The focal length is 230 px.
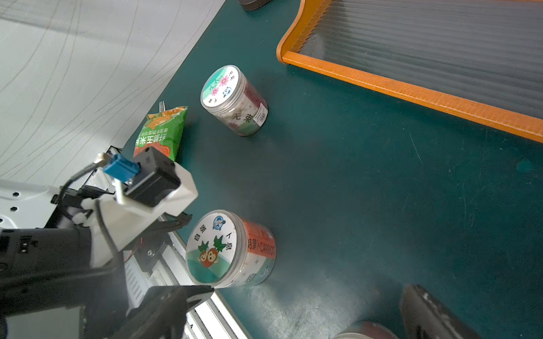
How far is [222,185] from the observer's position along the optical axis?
1.415ft

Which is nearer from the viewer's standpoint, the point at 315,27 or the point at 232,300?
the point at 232,300

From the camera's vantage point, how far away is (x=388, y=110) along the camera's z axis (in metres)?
0.325

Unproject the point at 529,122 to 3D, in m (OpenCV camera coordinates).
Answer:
(0.272, -0.046, 0.218)

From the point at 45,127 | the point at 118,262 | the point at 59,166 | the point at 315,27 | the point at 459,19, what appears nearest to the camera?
the point at 118,262

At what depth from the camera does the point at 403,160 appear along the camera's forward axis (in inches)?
11.37

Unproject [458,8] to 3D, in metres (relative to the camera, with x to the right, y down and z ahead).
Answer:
(0.284, -0.229, 0.324)

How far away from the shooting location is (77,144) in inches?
24.90

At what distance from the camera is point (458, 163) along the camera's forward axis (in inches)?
10.11

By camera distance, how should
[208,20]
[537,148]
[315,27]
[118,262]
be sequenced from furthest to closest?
[208,20] > [315,27] > [537,148] > [118,262]

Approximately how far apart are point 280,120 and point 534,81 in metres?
0.343

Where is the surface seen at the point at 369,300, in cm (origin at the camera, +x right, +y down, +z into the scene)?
(11.3, 14.0, 25.3)

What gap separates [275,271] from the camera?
32.2 cm

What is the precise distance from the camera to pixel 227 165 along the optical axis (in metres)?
0.444

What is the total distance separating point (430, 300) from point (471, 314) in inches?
8.28

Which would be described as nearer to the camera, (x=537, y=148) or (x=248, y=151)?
(x=537, y=148)

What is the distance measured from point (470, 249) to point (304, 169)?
0.722 feet

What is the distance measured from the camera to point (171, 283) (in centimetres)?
40.4

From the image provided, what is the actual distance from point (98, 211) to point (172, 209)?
5.3 centimetres

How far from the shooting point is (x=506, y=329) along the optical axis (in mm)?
191

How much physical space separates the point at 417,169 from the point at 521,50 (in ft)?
0.624

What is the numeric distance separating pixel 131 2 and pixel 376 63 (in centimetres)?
58.7

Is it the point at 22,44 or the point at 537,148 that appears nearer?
the point at 537,148
